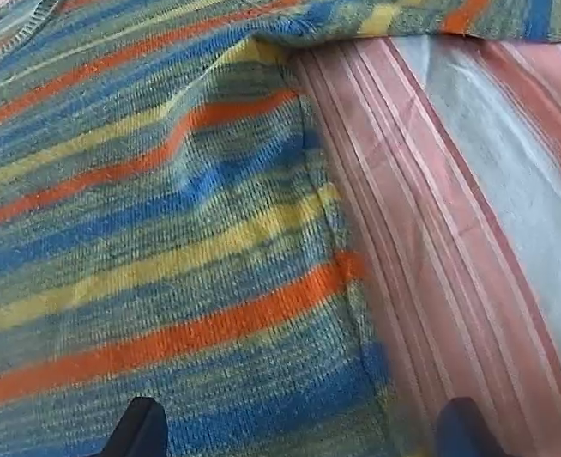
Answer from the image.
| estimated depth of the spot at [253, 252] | 16 cm |
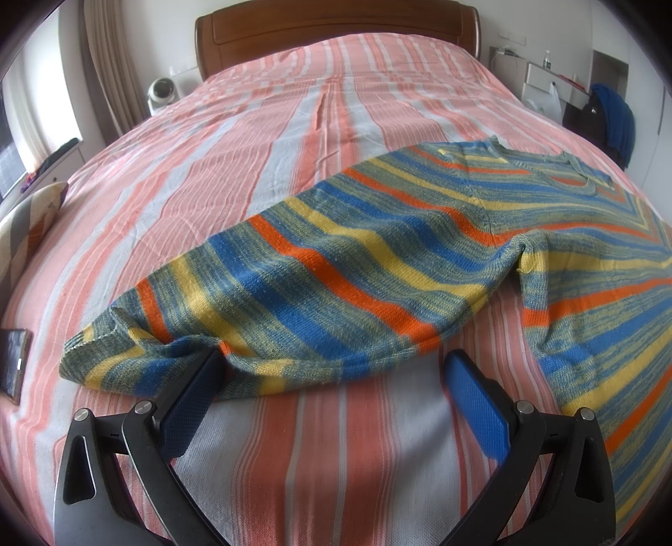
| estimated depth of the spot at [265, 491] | 6 cm |
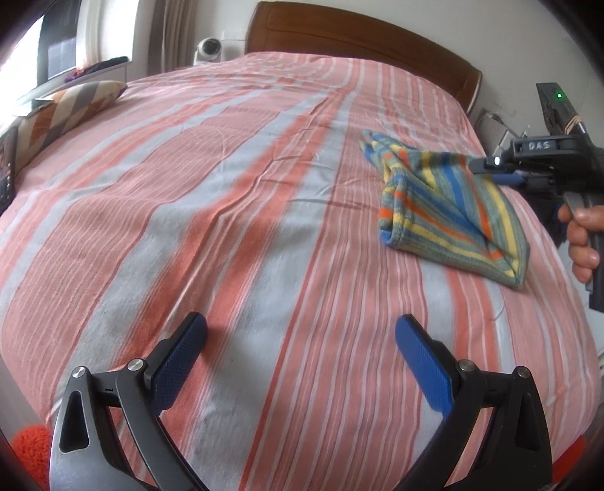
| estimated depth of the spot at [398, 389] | 10 cm |
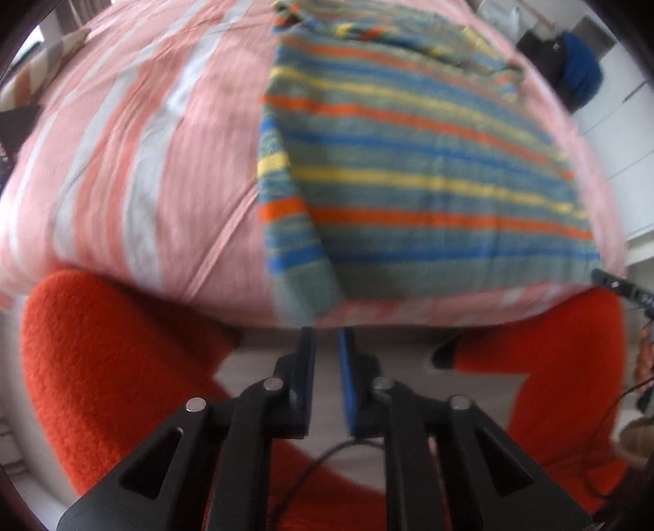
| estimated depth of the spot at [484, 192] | 15 cm |
